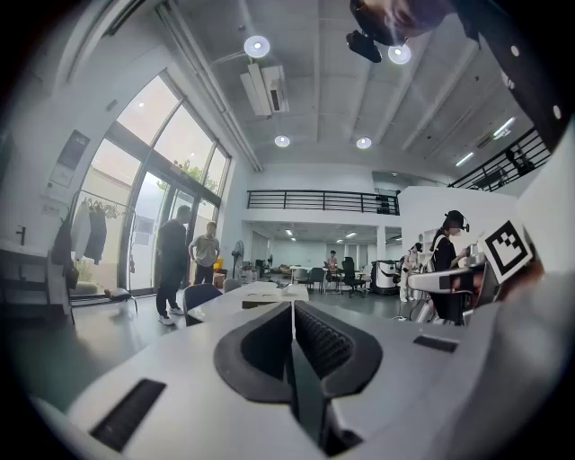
camera depth of the spot at pixel <378, 306> (m) = 2.52
lens-to-spot at pixel <224, 116> distance (m) = 2.88
the spot at pixel <226, 192> camera depth (m) = 4.11
est. distance the spot at pixel <226, 192> to the spot at pixel <224, 116> (m) = 2.32
